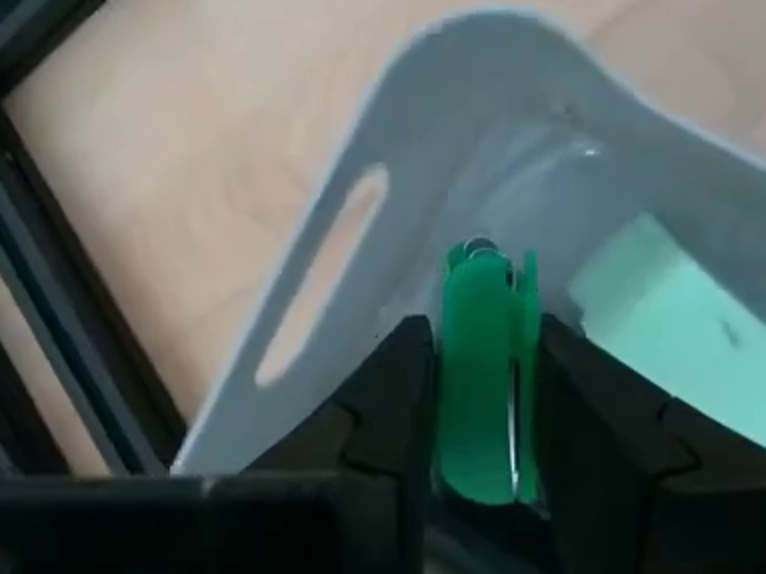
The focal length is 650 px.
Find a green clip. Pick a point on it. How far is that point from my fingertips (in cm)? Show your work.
Where the fingertips would meet: at (475, 338), depth ~ 11.0 cm
Green clip: at (487, 471), depth ~ 8.9 cm
Forward = object depth - fingertip depth = 8.9 - 11.0 = -2.1 cm
Right of the fingertips ~ 0.0 cm
Down from the fingertips ~ 1.5 cm
Distance = sqrt(forward**2 + right**2 + down**2) = sqrt((-2.1)**2 + 0.0**2 + 1.5**2) = 2.6 cm
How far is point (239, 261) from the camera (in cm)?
21.9
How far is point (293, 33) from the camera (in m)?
0.211
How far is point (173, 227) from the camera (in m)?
0.226
